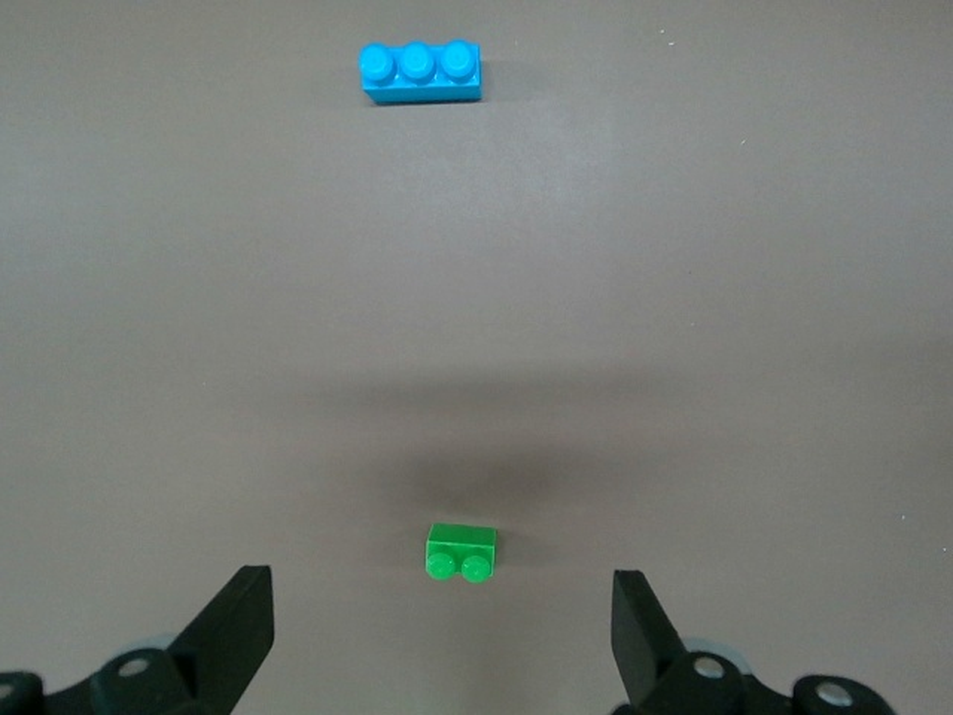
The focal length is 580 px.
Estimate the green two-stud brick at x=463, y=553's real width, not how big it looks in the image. 6.1 cm
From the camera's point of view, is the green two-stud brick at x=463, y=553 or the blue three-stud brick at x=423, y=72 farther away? the green two-stud brick
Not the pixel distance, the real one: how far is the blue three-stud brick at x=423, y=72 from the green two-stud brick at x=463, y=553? 40.4 cm
